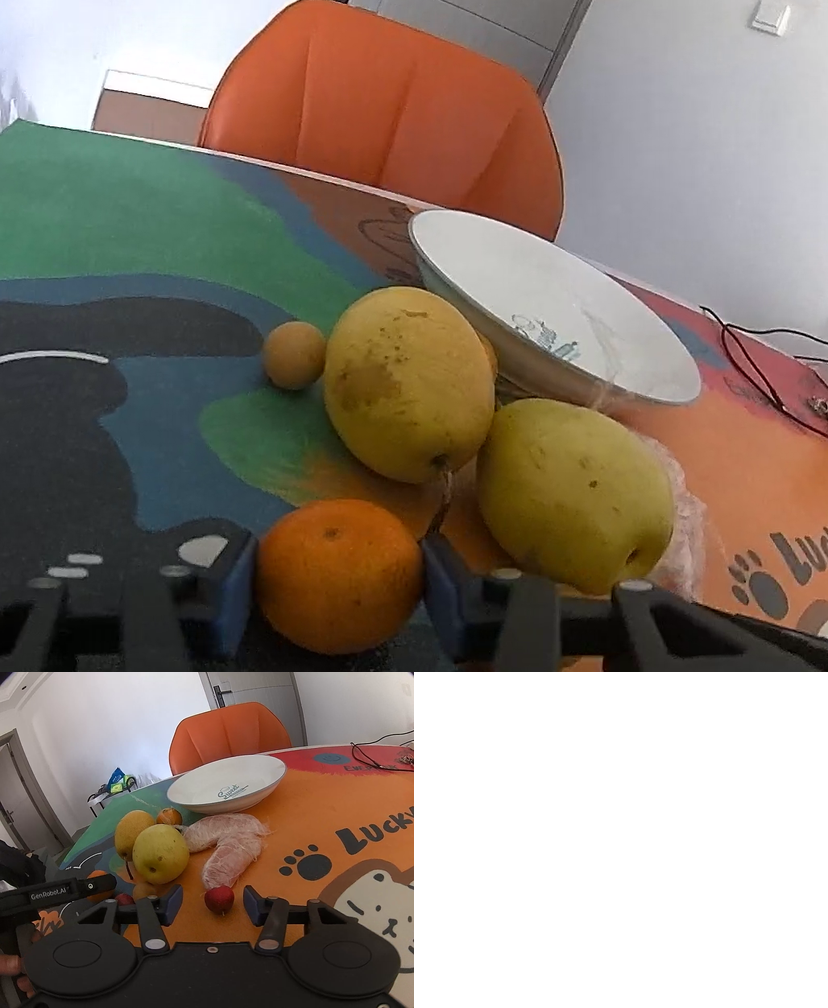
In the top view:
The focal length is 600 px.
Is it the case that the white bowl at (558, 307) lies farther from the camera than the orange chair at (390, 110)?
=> Nope
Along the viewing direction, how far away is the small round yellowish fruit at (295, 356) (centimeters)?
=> Around 22.8 cm
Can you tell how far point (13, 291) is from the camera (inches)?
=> Around 8.4 in
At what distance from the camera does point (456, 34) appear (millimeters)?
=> Around 1775 mm
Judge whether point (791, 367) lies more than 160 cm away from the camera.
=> Nope
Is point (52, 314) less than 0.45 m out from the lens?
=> Yep
